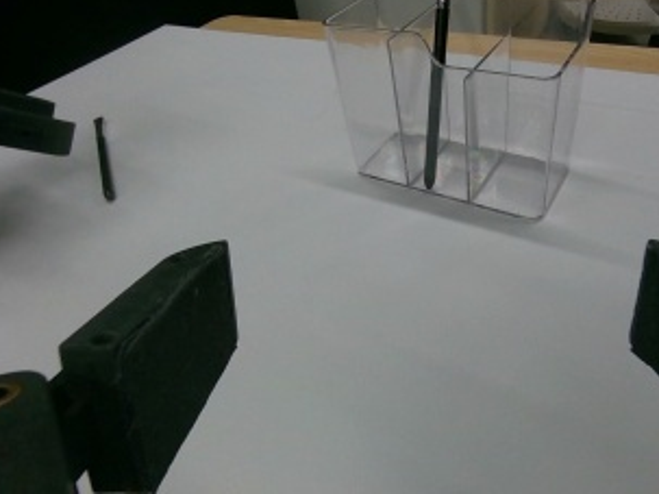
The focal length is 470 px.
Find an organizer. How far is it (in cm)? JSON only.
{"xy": [533, 85], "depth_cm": 21.0}
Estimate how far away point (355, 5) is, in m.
0.270
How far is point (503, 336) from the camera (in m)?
0.214
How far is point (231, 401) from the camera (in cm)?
20.9
